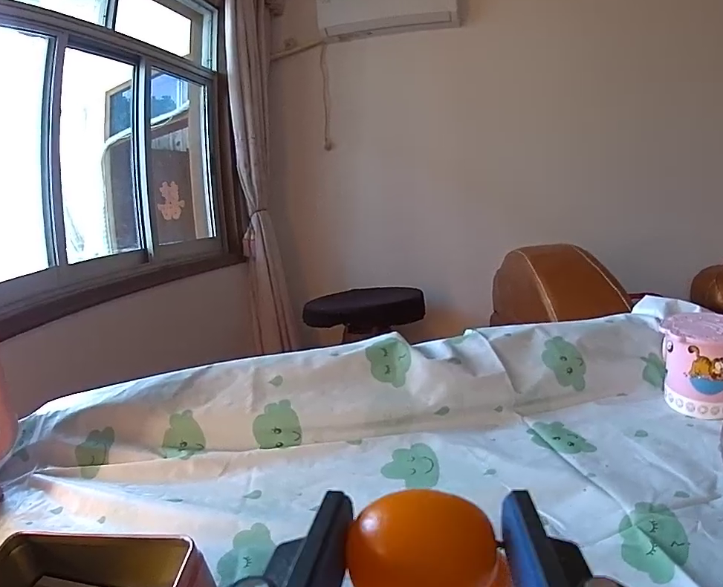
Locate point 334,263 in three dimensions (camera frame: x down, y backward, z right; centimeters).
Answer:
(-17.6, -263.3, -15.6)

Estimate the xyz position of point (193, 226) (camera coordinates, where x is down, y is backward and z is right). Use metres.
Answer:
(-0.367, -2.220, -0.862)

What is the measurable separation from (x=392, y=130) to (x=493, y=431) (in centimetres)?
235.5

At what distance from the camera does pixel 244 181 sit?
7.554 ft

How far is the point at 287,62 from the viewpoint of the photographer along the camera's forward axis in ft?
8.31

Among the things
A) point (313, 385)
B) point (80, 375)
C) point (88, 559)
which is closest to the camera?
point (88, 559)

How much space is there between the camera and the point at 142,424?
0.39 metres

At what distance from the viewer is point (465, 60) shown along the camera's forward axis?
2.31 metres

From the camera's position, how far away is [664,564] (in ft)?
0.55

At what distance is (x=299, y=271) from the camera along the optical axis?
2.68m

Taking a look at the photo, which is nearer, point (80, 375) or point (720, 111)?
point (80, 375)

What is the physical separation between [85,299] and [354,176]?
164.0 centimetres

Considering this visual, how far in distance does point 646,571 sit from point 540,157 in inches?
96.83

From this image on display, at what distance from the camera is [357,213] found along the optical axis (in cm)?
257.6

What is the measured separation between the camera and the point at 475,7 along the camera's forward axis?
7.356 feet

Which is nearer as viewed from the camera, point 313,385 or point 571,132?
point 313,385

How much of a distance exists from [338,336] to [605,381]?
2071 mm

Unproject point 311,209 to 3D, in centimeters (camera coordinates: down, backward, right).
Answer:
(-49.2, -262.5, -29.5)

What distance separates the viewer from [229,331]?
2.18 m

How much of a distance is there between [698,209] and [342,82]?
2.18 metres

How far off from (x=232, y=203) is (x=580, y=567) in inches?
96.95

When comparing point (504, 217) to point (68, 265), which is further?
point (504, 217)

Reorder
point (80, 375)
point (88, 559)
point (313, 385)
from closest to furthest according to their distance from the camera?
point (88, 559) → point (313, 385) → point (80, 375)
